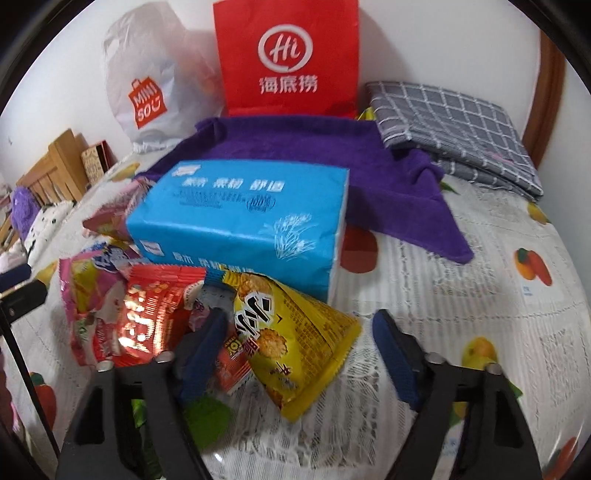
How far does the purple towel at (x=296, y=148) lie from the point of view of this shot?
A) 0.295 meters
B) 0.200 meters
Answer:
A)
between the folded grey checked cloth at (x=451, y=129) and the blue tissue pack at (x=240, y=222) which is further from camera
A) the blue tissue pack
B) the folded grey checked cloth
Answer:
B)
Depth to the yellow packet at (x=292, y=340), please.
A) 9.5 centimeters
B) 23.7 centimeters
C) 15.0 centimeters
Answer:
A)
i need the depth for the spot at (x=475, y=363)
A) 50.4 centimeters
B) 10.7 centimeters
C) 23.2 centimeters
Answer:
B)
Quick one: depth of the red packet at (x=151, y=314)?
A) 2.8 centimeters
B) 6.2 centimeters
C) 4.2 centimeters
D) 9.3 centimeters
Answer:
D)
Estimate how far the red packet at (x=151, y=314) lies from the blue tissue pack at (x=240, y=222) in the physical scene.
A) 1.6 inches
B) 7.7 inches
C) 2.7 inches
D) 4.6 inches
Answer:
C)
